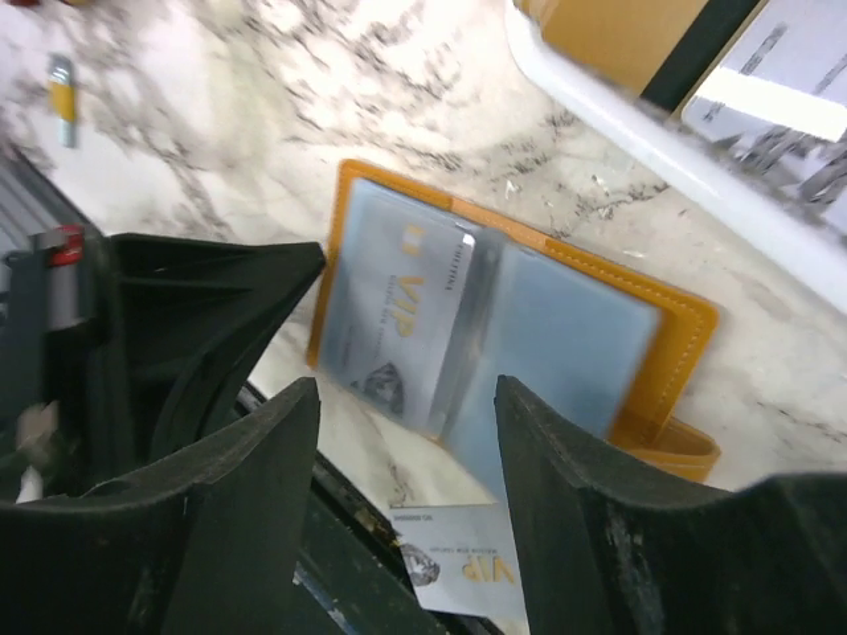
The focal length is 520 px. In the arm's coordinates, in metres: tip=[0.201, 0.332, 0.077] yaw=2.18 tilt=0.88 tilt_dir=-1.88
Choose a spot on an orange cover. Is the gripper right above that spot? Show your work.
Orange cover: at (645, 429)
Spot straight below the gripper: (494, 349)
Gap right in the image ≈ 0.053 m
Gap up in the image ≈ -0.020 m
Image right, in the arm's axes = (cos(yaw), sin(yaw)) = (cos(2.18), sin(2.18)) = (-0.572, 0.820)
Image up, in the arm's axes = (-sin(yaw), cos(yaw)) = (-0.820, -0.572)
Move = gap right × image right + gap up × image up = 0.053 × (-0.572, 0.820) + (-0.020) × (-0.820, -0.572) = (-0.014, 0.055) m
Goal = tip + move = (0.201, 0.332) + (-0.014, 0.055) = (0.187, 0.387) m
Distance to move = √((-0.014)² + 0.055²) = 0.057 m
Lined up (within 0.02 m)? 0.057 ≥ 0.02, so no
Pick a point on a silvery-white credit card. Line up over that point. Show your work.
Silvery-white credit card: at (404, 258)
Spot straight below the gripper: (494, 349)
Gap right in the image ≈ -0.041 m
Gap up in the image ≈ 0.031 m
Image right, in the arm's axes = (cos(yaw), sin(yaw)) = (cos(2.18), sin(2.18)) = (-0.572, 0.820)
Image up, in the arm's axes = (-sin(yaw), cos(yaw)) = (-0.820, -0.572)
Move = gap right × image right + gap up × image up = -0.041 × (-0.572, 0.820) + 0.031 × (-0.820, -0.572) = (-0.002, -0.051) m
Goal = tip + move = (0.201, 0.332) + (-0.002, -0.051) = (0.199, 0.281) m
Distance to move = √((-0.002)² + (-0.051)²) = 0.051 m
Lined up already (within 0.02 m)? 0.051 ≥ 0.02, so no
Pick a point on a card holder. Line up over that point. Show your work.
Card holder: at (445, 296)
Spot straight below the gripper: (494, 349)
Gap right in the image ≈ -0.021 m
Gap up in the image ≈ 0.017 m
Image right, in the arm's axes = (cos(yaw), sin(yaw)) = (cos(2.18), sin(2.18)) = (-0.572, 0.820)
Image up, in the arm's axes = (-sin(yaw), cos(yaw)) = (-0.820, -0.572)
Move = gap right × image right + gap up × image up = -0.021 × (-0.572, 0.820) + 0.017 × (-0.820, -0.572) = (-0.002, -0.027) m
Goal = tip + move = (0.201, 0.332) + (-0.002, -0.027) = (0.199, 0.305) m
Distance to move = √((-0.002)² + (-0.027)²) = 0.027 m
Lined up already (within 0.02 m)? 0.027 ≥ 0.02, so no
